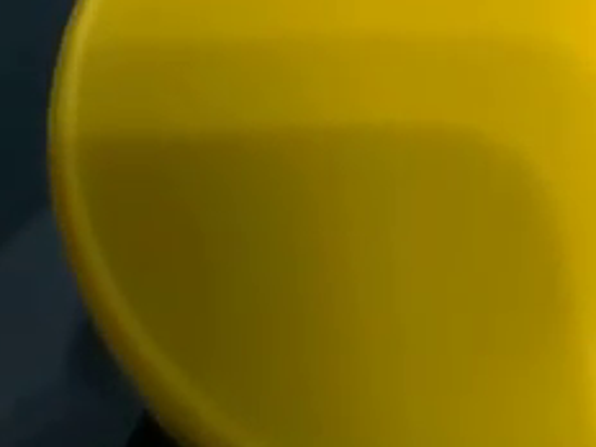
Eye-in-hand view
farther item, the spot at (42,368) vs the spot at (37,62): The spot at (37,62)
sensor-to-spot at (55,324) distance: 312 millimeters
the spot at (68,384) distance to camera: 300 millimeters
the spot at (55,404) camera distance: 296 millimeters
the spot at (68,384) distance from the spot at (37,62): 148 millimeters
